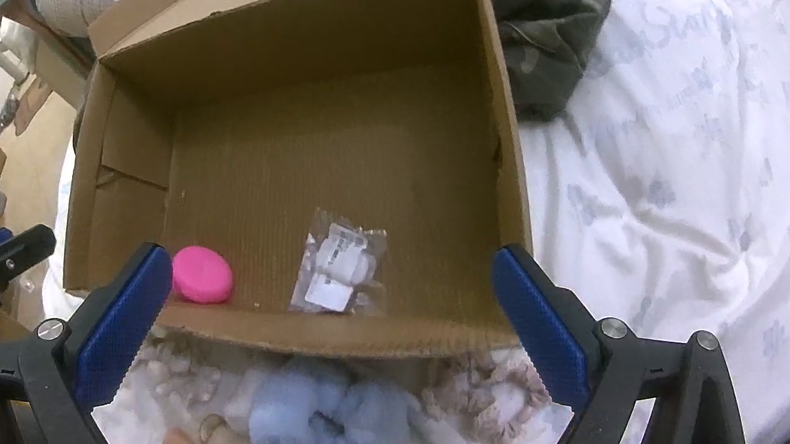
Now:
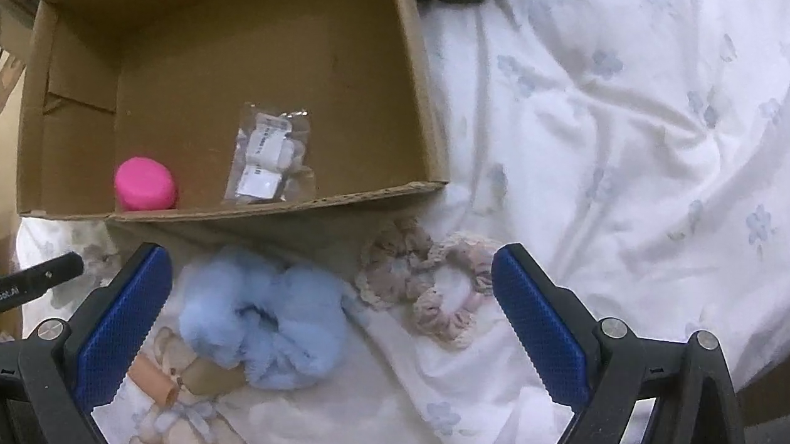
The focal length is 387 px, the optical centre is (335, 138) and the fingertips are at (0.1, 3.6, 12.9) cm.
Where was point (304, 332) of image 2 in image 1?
[369, 440]
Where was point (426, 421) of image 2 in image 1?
out of view
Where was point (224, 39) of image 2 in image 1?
[294, 135]
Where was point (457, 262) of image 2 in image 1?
[515, 380]
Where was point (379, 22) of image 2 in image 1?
[461, 148]
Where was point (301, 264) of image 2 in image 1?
[370, 378]
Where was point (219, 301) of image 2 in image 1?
[292, 412]
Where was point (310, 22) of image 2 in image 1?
[388, 135]
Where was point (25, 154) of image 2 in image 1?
[74, 230]
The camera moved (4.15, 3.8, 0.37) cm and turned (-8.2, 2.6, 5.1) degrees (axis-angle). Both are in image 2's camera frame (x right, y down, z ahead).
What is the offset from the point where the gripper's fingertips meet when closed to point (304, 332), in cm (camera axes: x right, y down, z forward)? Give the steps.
Match in image 1: (369, 440)
Lens distortion: too large to triangulate
Depth by eye ≈ 18.3 cm
Right of the camera ≈ -1.6 cm
Down from the camera ≈ 10.1 cm
From the fingertips = (right, down, depth) − fingertips = (-1.6, 10.1, 18.3) − (0.1, 3.6, 12.9) = (-1.7, 6.5, 5.4) cm
Is that point where the fingertips would close? no
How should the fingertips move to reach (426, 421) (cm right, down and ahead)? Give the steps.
Match in image 1: out of view, so can't triangulate
Depth by eye ≈ 15.4 cm
Right of the camera ≈ 4.7 cm
Down from the camera ≈ 14.4 cm
From the fingertips = (right, down, depth) − fingertips = (4.7, 14.4, 15.4) − (0.1, 3.6, 12.9) = (4.6, 10.8, 2.5) cm
Is that point where the fingertips would close? no
